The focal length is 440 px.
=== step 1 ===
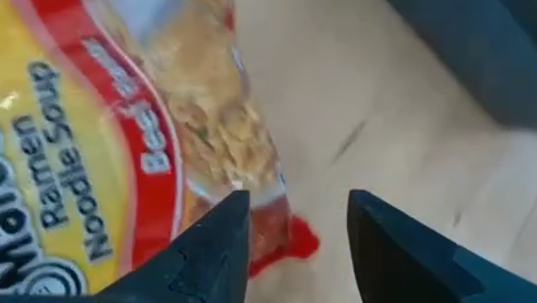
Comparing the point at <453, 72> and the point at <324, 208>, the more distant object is the point at <453, 72>.
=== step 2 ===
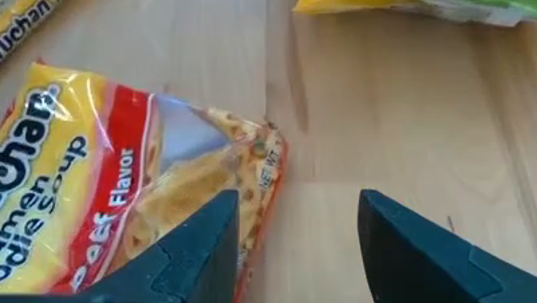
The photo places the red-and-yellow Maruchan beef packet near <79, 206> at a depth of 15 centimetres.
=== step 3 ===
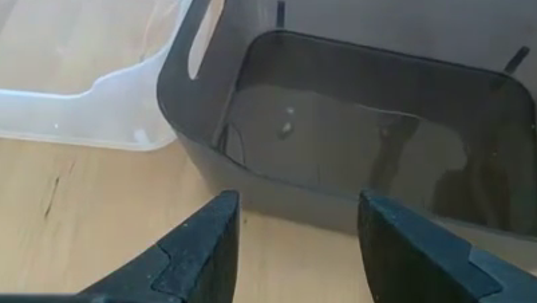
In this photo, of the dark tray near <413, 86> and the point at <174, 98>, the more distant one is the dark tray near <413, 86>.
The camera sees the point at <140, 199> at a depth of 23 centimetres.
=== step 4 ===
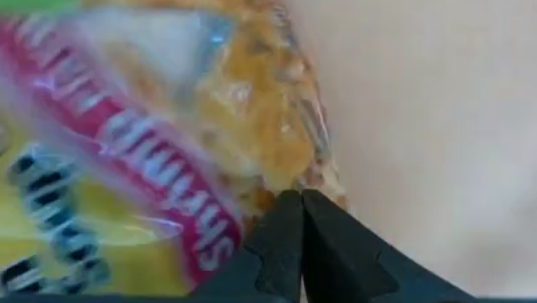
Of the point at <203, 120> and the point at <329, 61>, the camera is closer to the point at <203, 120>.
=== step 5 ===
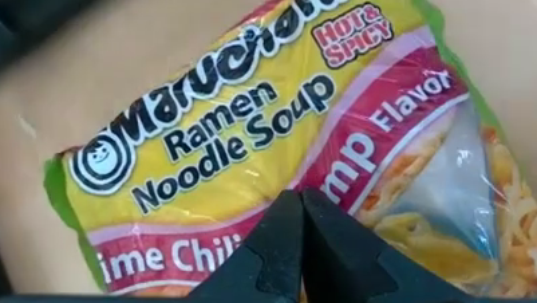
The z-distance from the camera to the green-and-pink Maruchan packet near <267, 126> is 11 centimetres.
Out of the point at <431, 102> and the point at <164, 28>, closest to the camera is the point at <431, 102>.
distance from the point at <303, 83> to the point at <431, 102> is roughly 3 centimetres
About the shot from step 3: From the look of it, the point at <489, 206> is 24 centimetres from the camera.
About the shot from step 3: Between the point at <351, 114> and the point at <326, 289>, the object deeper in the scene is the point at <351, 114>.
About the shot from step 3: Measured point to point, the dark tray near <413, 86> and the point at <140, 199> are 17 centimetres apart.
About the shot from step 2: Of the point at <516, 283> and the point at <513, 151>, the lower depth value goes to the point at <516, 283>.
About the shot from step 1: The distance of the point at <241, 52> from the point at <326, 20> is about 5 centimetres.
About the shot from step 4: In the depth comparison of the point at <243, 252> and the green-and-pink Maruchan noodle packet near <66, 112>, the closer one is the point at <243, 252>.
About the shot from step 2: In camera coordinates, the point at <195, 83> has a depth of 19 centimetres.
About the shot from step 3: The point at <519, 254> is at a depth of 17 centimetres.
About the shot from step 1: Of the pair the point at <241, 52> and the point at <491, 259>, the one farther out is the point at <491, 259>.
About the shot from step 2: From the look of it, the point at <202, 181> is 15 centimetres from the camera.
